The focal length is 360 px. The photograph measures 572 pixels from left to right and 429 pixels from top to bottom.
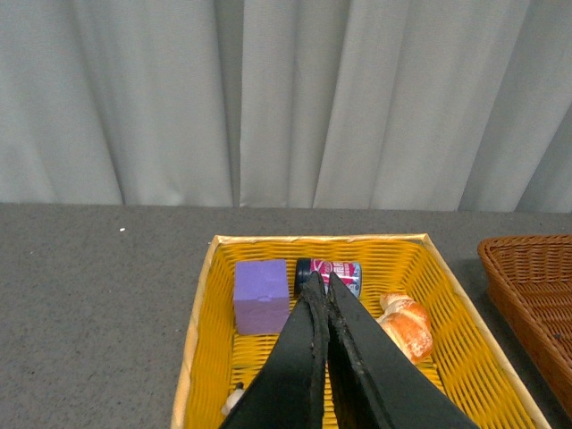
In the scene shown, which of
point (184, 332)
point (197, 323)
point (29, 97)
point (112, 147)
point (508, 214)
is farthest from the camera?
point (508, 214)

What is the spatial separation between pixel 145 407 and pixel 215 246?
0.184 metres

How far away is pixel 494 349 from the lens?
12.86 inches

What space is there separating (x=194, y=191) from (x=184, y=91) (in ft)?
0.541

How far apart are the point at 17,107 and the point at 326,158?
1.459 feet

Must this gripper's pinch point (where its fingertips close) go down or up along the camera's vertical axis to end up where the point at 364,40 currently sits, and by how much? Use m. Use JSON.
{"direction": "up", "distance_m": 0.243}

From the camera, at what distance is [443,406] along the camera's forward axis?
5.8cm

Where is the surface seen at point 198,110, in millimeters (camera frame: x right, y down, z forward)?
(-122, -154, 501)

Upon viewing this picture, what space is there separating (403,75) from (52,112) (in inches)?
19.51

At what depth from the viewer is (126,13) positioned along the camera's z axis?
0.444m

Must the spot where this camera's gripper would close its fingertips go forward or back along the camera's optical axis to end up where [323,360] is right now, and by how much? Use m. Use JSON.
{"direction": "back", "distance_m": 0.032}

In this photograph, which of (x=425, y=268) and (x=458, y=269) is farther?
(x=458, y=269)

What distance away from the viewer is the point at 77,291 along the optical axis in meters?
0.442

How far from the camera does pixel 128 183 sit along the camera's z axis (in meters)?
0.589

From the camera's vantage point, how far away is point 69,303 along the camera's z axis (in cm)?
42.7

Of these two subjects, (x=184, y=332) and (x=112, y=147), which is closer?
(x=184, y=332)

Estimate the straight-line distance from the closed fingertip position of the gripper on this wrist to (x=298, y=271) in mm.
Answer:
324

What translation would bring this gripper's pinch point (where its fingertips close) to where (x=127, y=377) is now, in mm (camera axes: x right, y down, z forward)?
(-170, 140, 254)

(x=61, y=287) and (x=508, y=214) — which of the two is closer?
(x=61, y=287)

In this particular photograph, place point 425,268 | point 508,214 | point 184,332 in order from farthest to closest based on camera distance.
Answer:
point 508,214, point 425,268, point 184,332

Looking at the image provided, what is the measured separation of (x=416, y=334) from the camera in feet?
1.147

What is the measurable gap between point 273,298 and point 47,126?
0.421 m

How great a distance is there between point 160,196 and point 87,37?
247mm

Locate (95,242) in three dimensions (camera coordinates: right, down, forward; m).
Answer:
(-0.278, 0.033, 0.517)

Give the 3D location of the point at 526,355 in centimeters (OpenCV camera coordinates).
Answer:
(26.8, 15.1, 39.3)

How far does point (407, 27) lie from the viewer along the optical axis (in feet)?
1.501

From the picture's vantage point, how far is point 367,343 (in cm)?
7.1
